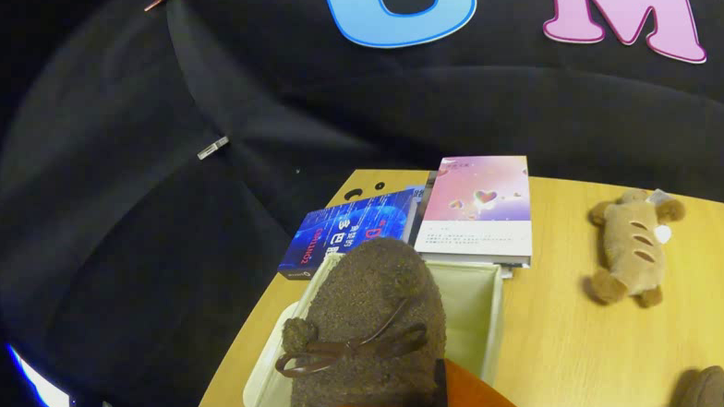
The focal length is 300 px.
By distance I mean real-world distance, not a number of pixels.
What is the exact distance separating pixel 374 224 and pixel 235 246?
24.18 inches

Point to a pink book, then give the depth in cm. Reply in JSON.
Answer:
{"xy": [479, 209], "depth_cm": 40.7}

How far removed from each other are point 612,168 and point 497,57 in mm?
375

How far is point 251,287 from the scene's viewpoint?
949 mm

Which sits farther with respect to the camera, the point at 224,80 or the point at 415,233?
the point at 224,80

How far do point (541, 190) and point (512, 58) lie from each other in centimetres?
31.2

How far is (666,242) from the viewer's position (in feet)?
1.011

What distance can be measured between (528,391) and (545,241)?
0.918ft

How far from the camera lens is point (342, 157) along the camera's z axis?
0.911m

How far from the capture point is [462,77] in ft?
1.816

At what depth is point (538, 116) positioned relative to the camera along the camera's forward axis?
526 millimetres

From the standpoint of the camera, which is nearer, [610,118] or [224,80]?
[610,118]

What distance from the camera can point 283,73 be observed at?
0.747 meters

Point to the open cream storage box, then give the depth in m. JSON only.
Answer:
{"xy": [479, 305], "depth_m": 0.277}

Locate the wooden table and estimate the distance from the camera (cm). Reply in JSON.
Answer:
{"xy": [573, 361], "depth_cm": 25.7}

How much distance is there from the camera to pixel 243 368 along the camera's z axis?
1.434ft

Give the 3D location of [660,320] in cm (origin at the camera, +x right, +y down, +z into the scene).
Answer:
(39.8, 17.1, 22.8)

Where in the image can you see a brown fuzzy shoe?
[366, 325]

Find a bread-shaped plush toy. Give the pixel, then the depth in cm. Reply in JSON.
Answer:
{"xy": [633, 247], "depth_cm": 28.3}

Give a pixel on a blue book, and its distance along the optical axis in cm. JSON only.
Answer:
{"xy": [346, 233], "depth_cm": 53.6}

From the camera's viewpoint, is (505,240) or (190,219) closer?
(505,240)

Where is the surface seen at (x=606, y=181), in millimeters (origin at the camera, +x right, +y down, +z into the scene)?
(541, -82, 525)

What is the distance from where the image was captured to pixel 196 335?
76.7cm
